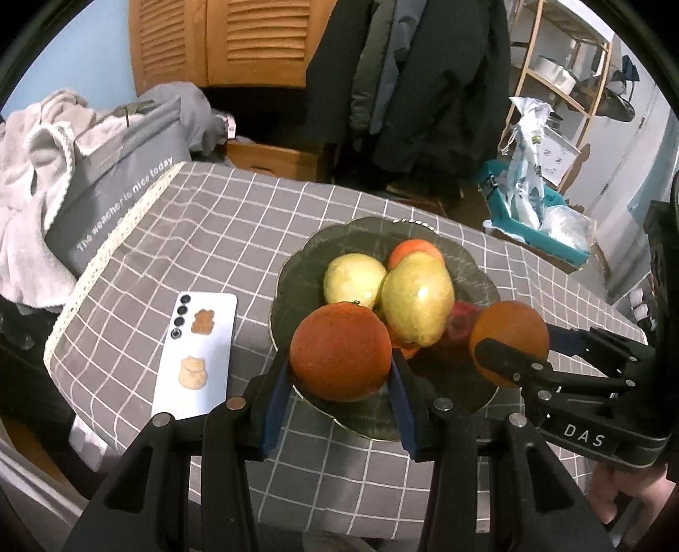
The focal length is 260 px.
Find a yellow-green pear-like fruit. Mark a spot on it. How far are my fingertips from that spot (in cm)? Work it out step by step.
Where the fingertips would meet: pixel (337, 354), depth: about 13.1 cm
Yellow-green pear-like fruit: pixel (418, 296), depth: about 19.3 cm
Ahead = object depth - fingertip depth = 19.3 - 13.1 = 6.2 cm
Right of the fingertips: about 6.2 cm
Down from the fingertips: about -2.7 cm
Total distance = sqrt(ahead^2 + right^2 + down^2) = sqrt(6.2^2 + 6.2^2 + (-2.7)^2) = 9.2 cm
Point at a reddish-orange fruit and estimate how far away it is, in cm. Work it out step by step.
Position in the image: (340, 347)
Edges: (290, 348), (391, 354)
Span in the image = sqrt((391 - 290)^2 + (354 - 348)^2) = 101 px
Physical span: about 4.1 cm
Distance = focal length * physical span / span in the image = 260 * 4.1 / 101 = 10.6 cm
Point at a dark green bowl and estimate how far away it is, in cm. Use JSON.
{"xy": [373, 236], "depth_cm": 30.9}
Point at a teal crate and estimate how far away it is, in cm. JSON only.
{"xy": [491, 169], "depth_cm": 57.3}
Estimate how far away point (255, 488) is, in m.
0.164
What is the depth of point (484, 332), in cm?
14.9
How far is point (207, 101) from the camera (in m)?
0.515
